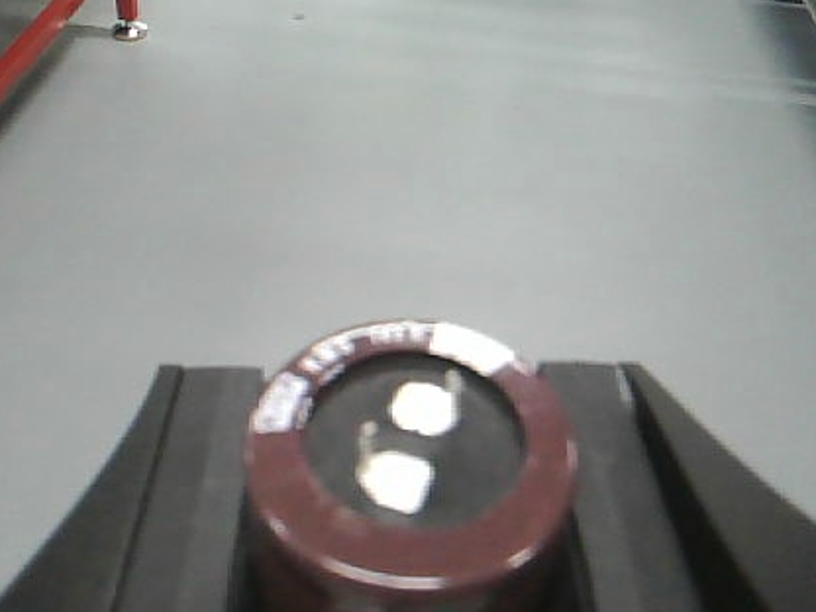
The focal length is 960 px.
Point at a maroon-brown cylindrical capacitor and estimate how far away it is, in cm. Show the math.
Pixel: (412, 458)
Edge pixels: (250, 497), (571, 497)
Size in pixels = 571 - 250 = 321 px
Actual size ~ 2.9 cm
Depth = focal length * actual size / size in pixels = 960 * 2.9 / 321 = 8.7 cm
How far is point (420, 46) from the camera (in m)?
2.46
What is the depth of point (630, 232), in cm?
184.1
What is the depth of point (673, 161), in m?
2.09
